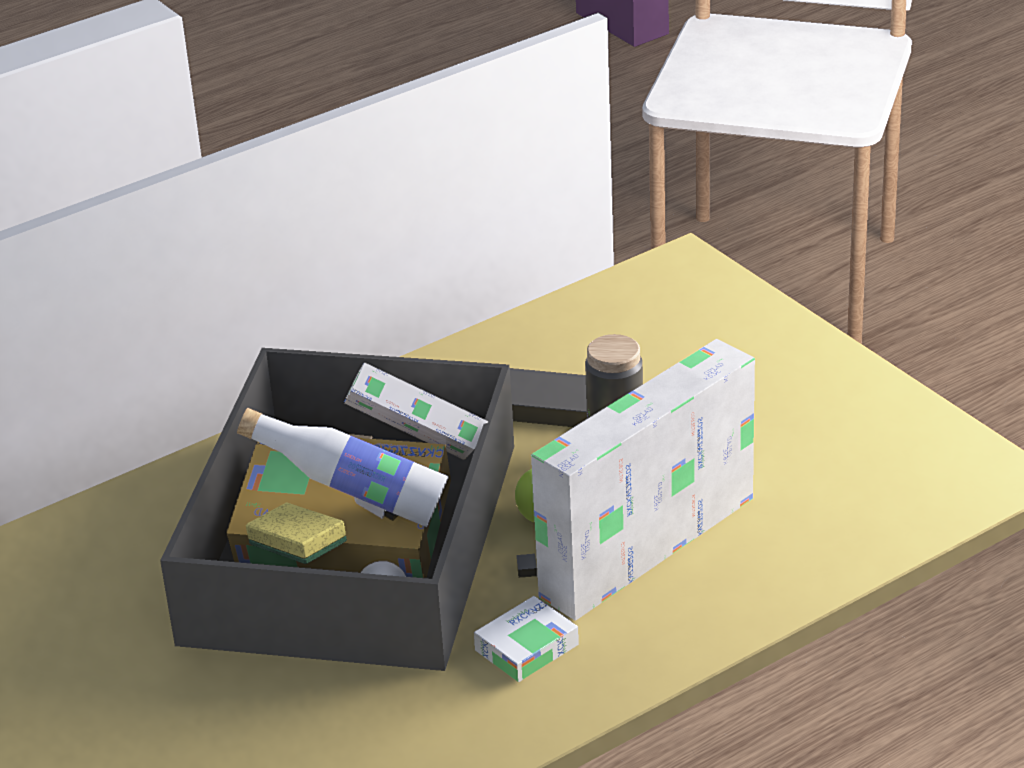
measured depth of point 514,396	290 cm
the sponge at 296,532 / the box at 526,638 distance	27 cm
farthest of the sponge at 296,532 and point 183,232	point 183,232
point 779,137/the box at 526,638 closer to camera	the box at 526,638
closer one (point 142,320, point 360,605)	point 360,605
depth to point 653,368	298 cm
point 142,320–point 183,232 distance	13 cm
